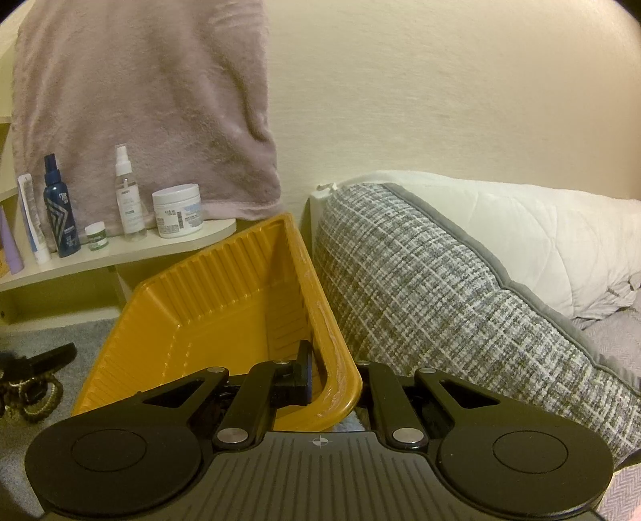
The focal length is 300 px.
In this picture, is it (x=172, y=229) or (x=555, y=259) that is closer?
(x=172, y=229)

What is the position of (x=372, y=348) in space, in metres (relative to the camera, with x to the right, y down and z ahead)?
(0.038, 0.052, 0.214)

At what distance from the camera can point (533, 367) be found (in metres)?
0.129

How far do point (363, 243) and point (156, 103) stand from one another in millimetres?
319

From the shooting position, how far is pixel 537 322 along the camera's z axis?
0.146 m

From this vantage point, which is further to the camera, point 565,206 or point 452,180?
point 565,206

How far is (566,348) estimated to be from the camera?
0.126m

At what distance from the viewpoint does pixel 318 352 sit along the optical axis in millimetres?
114

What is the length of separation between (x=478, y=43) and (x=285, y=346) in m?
0.642

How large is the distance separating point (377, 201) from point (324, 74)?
264 mm

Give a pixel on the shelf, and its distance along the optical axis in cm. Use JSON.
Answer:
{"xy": [120, 257], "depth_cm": 29.8}

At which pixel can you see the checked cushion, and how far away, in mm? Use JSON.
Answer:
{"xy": [440, 289], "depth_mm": 191}

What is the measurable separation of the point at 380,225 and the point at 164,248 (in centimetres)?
24.0

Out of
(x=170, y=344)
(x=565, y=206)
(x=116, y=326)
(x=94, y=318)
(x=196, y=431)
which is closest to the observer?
(x=196, y=431)

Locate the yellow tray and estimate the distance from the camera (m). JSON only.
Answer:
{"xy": [208, 321], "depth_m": 0.287}

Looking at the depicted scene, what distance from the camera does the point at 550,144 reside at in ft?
1.767

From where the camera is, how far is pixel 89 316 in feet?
1.151

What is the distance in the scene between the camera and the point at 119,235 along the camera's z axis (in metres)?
0.356

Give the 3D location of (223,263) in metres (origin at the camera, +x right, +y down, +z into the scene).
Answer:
(-0.097, -0.013, 0.286)

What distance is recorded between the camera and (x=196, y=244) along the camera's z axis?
320 millimetres
